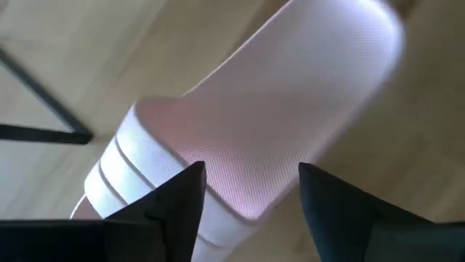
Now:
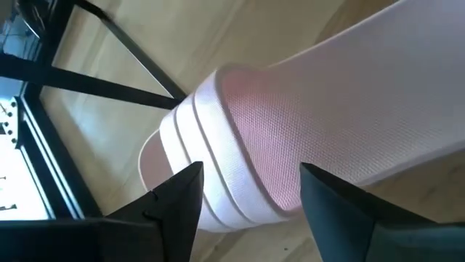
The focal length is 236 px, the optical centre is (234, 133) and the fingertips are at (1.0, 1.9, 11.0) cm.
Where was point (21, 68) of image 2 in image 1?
out of view
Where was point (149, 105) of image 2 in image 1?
[37, 140]
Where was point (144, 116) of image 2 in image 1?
[32, 152]
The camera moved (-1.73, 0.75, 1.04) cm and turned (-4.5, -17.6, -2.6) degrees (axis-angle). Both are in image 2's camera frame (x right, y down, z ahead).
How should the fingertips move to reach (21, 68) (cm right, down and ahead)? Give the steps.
In image 1: out of view, so can't triangulate
Depth ~ 10.4 cm
Right of the camera = (x - centre x) * depth / focal length = (21 - 234) * 10.4 / 236 = -9.4 cm
Down from the camera = (y - centre y) * depth / focal length = (68 - 133) * 10.4 / 236 = -2.9 cm
From the fingertips = (right, down, depth) - fingertips = (-9.4, -2.9, 10.4) - (1.0, 1.9, 11.0) = (-10.4, -4.8, -0.6) cm
Would closing now pinch that exact spot? no
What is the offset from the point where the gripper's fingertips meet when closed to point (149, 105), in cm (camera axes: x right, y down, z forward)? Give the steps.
In image 1: (37, 140)
Lens distortion: too large to triangulate
Depth ~ 17.1 cm
Right of the camera = (x - centre x) * depth / focal length = (149 - 234) * 17.1 / 236 = -6.2 cm
Down from the camera = (y - centre y) * depth / focal length = (105 - 133) * 17.1 / 236 = -2.0 cm
From the fingertips = (right, down, depth) - fingertips = (-6.2, -2.0, 17.1) - (1.0, 1.9, 11.0) = (-7.2, -3.9, 6.1) cm
Would closing now pinch that exact spot? no
